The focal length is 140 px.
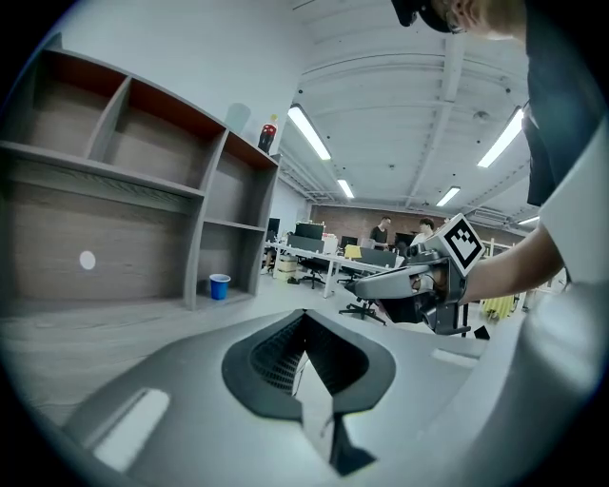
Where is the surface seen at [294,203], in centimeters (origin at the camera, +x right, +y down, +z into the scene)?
(-32.0, -128.4, 486.8)

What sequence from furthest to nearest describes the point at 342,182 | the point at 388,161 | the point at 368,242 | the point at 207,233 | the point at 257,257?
the point at 342,182, the point at 388,161, the point at 368,242, the point at 257,257, the point at 207,233

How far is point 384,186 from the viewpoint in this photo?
3617 millimetres

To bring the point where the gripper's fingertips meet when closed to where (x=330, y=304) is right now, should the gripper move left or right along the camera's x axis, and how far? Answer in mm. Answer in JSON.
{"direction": "right", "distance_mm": 423}

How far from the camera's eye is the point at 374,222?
4374mm

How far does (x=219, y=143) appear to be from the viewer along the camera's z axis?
335 millimetres

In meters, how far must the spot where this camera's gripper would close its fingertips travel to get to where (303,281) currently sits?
3.261

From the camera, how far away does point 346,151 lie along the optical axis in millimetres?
2594

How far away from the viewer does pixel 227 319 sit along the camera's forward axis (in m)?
0.362

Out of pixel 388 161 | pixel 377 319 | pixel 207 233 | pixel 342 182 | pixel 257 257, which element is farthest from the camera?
pixel 342 182

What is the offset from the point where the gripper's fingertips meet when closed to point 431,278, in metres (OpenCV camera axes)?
(0.152, -0.006, 0.032)

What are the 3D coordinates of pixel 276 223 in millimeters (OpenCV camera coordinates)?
(-617, -387, 3197)

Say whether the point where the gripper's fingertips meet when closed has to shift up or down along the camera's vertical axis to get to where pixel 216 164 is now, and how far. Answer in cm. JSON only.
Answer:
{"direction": "up", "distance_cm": 26.6}

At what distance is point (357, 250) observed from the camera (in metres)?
2.270

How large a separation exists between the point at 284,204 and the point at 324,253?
8.287ft

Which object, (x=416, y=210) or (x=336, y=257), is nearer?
(x=336, y=257)

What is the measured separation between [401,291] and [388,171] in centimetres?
367.0

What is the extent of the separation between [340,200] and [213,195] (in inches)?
189.07

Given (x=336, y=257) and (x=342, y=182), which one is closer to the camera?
(x=336, y=257)

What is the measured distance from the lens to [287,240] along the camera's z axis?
290.9cm

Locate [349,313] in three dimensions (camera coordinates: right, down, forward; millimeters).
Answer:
(645, 1033, 1843)

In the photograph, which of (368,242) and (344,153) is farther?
(344,153)

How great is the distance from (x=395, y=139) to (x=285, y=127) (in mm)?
1894

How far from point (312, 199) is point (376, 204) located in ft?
7.091

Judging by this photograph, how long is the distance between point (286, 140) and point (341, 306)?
322.6cm

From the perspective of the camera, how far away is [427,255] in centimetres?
16.3

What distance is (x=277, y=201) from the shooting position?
4200mm
